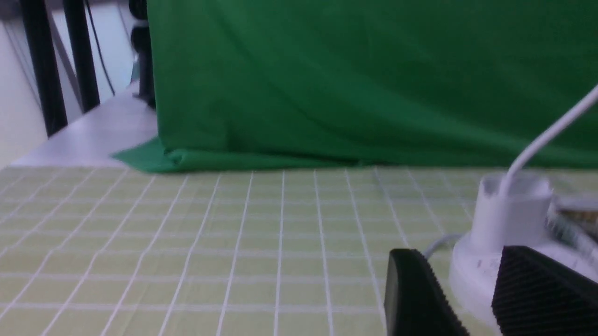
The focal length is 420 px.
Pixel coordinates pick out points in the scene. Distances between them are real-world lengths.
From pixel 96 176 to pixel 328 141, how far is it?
1.151 ft

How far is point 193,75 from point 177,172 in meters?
0.15

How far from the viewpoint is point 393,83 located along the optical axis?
2.054 ft

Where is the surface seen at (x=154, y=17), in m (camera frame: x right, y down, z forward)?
(-0.198, -0.211, 0.575)

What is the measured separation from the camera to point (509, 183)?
424 mm

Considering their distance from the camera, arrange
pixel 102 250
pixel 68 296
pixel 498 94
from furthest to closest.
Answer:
1. pixel 498 94
2. pixel 102 250
3. pixel 68 296

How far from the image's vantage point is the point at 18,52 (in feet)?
6.03

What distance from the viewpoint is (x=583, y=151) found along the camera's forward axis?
2.171 ft

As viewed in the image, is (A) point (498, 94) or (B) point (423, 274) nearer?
(B) point (423, 274)

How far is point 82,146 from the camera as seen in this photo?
737 mm

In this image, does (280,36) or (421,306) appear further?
(280,36)

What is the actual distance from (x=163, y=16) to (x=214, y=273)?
0.36 meters

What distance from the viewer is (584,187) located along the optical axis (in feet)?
2.03

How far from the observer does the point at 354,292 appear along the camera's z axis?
1.336ft

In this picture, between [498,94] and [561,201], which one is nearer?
[561,201]

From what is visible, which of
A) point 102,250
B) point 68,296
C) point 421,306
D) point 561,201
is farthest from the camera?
point 561,201

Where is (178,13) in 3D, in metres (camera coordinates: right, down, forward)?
(-0.166, -0.216, 0.573)

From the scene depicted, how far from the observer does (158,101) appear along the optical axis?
2.085 feet

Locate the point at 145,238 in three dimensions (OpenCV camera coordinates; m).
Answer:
(-0.177, 0.075, 0.482)

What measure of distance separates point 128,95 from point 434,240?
0.85m

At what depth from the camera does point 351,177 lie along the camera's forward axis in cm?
64.1

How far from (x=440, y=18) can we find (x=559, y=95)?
21.8 cm

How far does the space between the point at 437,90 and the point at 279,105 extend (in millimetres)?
235
